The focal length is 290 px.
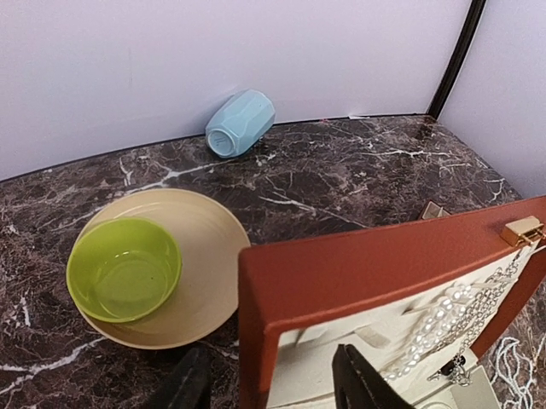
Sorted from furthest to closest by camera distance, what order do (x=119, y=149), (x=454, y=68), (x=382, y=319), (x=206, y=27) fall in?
(x=454, y=68), (x=119, y=149), (x=206, y=27), (x=382, y=319)

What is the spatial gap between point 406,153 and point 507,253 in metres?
0.530

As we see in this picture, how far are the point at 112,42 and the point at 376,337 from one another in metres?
0.454

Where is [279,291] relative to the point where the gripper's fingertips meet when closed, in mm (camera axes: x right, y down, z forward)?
(1, -34, -25)

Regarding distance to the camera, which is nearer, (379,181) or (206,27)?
(206,27)

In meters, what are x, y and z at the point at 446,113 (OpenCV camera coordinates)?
(0.574, -0.292, 0.776)

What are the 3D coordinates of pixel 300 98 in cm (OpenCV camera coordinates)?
(7.1, -21.6, 56.2)

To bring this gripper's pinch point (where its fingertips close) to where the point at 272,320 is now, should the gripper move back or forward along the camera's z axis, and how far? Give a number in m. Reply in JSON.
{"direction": "back", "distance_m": 0.032}

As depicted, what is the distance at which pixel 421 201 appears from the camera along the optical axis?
0.453 meters

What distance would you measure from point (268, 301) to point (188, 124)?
18.82 inches

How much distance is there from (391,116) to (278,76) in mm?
393

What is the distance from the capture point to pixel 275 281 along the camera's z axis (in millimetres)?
70

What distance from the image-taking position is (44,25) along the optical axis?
10.41 inches

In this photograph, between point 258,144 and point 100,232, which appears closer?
point 100,232

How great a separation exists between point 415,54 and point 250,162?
52.7 cm

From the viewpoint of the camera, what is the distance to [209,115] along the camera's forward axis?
49.9cm

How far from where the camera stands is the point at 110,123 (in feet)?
1.381

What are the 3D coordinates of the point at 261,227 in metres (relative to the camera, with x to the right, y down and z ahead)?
(-0.005, 0.028, 0.367)

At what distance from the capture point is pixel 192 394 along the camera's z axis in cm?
6.7

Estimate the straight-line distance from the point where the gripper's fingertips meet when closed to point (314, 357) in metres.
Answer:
0.026

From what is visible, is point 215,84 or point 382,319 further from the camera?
point 215,84

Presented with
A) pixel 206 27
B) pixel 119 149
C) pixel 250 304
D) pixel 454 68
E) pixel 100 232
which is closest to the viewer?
pixel 250 304

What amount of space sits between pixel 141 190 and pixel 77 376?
0.256 meters

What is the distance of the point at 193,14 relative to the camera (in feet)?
1.183

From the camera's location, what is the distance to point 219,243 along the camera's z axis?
1.072ft

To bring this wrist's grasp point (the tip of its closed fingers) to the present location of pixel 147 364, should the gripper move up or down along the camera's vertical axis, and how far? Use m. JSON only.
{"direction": "down", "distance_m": 0.094}

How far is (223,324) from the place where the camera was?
0.272 meters
